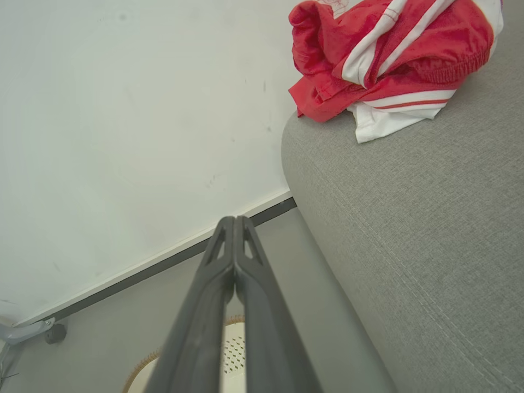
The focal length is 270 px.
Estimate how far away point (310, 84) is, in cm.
35.2
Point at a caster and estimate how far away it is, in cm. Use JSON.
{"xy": [54, 337], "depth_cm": 82.2}
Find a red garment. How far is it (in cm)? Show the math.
Pixel: (389, 56)
Opposite edges: (294, 61), (488, 58)
Size in the image = sqrt((488 - 294)**2 + (61 - 58)**2) = 194 px
Actual size ~ 18.6 cm
Depth = focal length * actual size / size in the image = 270 * 18.6 / 194 = 25.9 cm
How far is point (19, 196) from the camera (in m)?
0.64
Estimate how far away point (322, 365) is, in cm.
47.1
